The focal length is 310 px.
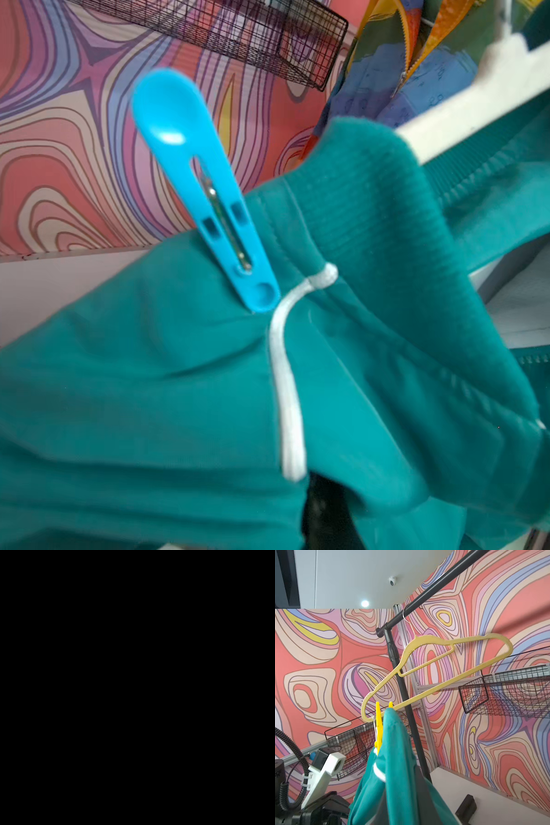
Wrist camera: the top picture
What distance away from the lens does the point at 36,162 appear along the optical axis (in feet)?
1.658

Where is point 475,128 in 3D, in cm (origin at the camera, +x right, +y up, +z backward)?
(5.5, 3.7, -7.9)

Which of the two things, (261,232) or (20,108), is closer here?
(261,232)

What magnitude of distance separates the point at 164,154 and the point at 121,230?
0.645 metres

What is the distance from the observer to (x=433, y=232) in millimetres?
64

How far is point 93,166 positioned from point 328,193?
1.958ft

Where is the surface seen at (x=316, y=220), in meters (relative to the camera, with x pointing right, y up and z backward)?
(0.010, 0.012, -0.074)

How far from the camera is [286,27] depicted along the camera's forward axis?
1.792 ft

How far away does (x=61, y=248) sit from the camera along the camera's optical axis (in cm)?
60.0

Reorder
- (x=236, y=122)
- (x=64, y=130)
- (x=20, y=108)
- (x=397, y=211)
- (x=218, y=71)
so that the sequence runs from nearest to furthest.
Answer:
1. (x=397, y=211)
2. (x=20, y=108)
3. (x=64, y=130)
4. (x=218, y=71)
5. (x=236, y=122)

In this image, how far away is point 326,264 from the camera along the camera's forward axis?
0.255 ft

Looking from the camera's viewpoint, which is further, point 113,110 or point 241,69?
point 241,69

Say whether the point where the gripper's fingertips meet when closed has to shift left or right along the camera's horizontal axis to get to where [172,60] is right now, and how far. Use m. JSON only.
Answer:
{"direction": "left", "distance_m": 0.175}

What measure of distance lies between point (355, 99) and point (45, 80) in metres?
0.452

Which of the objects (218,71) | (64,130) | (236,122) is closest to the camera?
(64,130)

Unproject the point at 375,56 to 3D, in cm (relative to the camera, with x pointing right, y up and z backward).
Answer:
(15.1, 30.4, -44.1)

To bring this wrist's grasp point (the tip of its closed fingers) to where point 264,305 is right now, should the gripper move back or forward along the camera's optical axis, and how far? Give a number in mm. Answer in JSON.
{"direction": "back", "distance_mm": 17}

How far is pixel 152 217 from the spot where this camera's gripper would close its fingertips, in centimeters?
64.2

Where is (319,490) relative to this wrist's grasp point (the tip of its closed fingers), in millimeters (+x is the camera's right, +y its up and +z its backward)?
(3, 5, 28)

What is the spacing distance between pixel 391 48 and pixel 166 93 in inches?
18.86

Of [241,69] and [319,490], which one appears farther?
[241,69]

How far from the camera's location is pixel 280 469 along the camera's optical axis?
7.0 centimetres

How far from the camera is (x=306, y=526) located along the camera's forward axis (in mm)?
64

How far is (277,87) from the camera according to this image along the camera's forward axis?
62.9 cm

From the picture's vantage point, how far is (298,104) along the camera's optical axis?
677 millimetres

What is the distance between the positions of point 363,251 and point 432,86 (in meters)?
0.320

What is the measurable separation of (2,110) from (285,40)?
45.4cm
